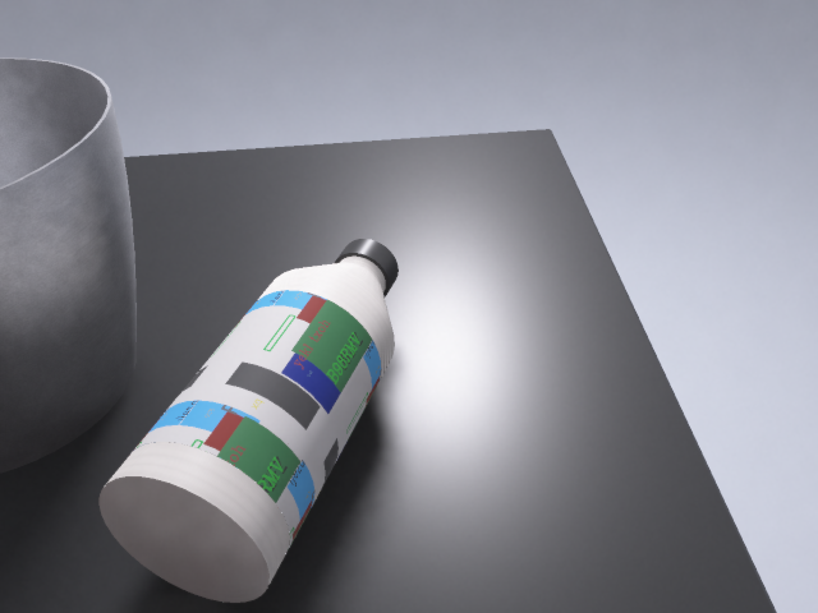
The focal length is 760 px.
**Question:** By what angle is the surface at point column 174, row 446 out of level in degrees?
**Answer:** 7 deg.

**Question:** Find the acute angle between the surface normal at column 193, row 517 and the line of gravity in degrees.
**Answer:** 90 deg.

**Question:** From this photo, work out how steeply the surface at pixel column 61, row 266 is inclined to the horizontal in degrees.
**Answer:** 81 deg.

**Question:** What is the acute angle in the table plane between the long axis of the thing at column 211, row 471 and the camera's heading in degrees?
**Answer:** 21 deg.

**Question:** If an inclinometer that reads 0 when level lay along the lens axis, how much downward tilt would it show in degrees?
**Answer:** 37 deg.

